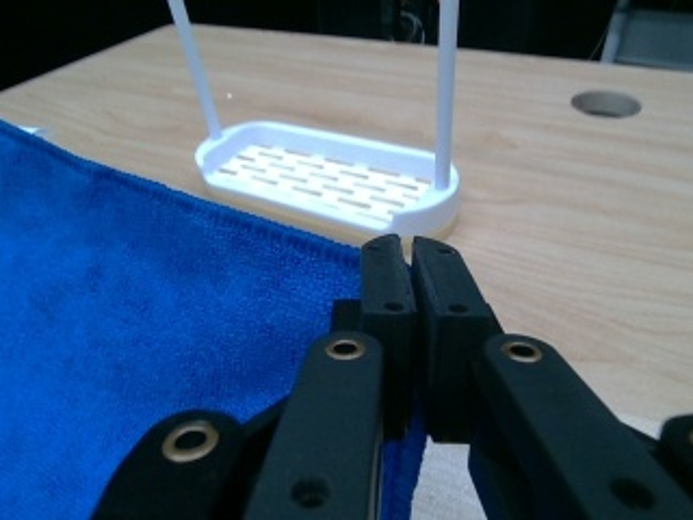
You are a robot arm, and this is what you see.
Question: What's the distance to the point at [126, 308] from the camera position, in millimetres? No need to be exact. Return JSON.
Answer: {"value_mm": 175}

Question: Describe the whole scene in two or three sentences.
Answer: A black two-fingered gripper reaches over a light wood table, with a bright blue cloth beside and beneath it. Behind the cloth stands a white plastic base with a slotted bottom and two upright posts. The background beyond the table is mostly dark.

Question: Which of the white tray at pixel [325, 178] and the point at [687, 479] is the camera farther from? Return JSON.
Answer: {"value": "white tray at pixel [325, 178]"}

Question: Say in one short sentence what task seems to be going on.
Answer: The gripper seems to be handling a piece of cloth, perhaps to hang it on a rack.

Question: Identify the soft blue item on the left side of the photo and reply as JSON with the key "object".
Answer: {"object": "towel"}

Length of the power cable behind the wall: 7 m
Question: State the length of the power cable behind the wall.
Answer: 7 m

